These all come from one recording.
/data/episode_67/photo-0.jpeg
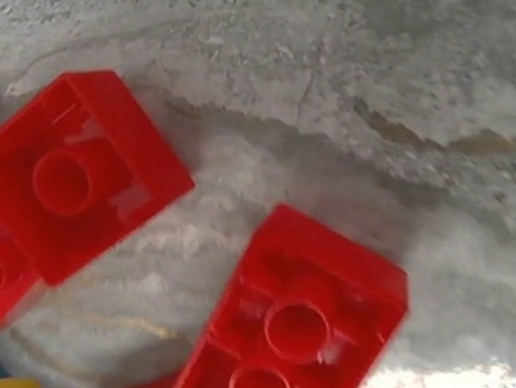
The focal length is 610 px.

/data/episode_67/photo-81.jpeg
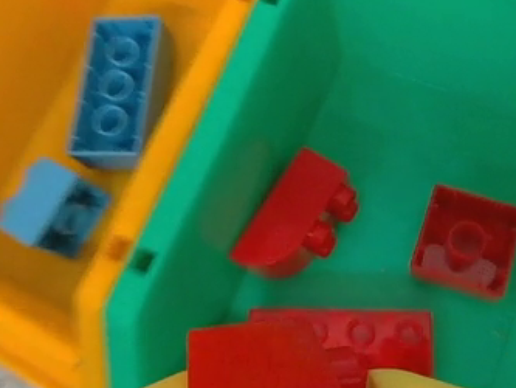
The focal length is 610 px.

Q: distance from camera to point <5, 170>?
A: 27.4 cm.
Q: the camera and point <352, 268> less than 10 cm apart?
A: No.
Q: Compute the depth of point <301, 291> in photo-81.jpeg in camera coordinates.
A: 23.2 cm.
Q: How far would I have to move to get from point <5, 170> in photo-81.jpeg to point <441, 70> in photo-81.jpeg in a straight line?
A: 19.1 cm.
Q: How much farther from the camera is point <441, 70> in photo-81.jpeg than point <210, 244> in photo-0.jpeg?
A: 8.1 cm.
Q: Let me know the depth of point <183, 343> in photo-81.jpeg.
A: 20.3 cm.
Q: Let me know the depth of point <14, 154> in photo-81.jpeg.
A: 27.5 cm.
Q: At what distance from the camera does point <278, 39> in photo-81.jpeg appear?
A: 18.7 cm.
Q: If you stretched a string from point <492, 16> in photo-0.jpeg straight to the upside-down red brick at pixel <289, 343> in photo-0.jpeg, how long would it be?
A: 7.5 cm.
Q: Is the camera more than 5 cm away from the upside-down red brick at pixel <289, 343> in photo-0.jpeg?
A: Yes.
